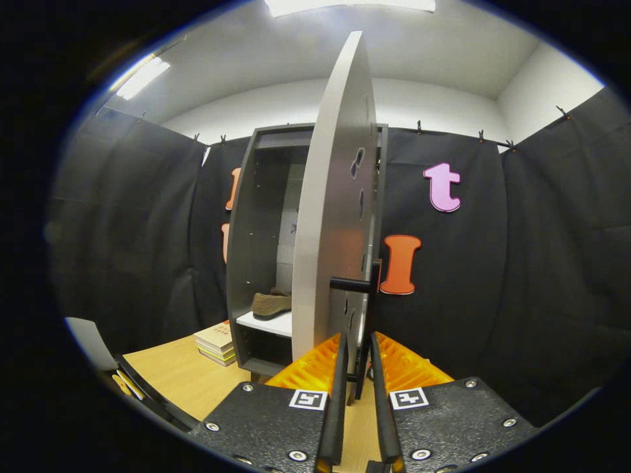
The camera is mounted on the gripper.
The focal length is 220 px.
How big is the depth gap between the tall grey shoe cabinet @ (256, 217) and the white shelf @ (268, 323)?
About 98 mm.
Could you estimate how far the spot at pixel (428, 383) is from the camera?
About 64 mm.
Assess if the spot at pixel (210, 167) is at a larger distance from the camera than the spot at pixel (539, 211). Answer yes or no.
Yes.
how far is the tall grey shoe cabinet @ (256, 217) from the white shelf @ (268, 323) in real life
About 352 mm.
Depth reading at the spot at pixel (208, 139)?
About 1651 mm.
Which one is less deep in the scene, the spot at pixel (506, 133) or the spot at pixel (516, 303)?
The spot at pixel (516, 303).
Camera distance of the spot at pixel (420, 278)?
About 836 mm.
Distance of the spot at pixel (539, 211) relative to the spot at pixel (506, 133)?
About 1183 mm.
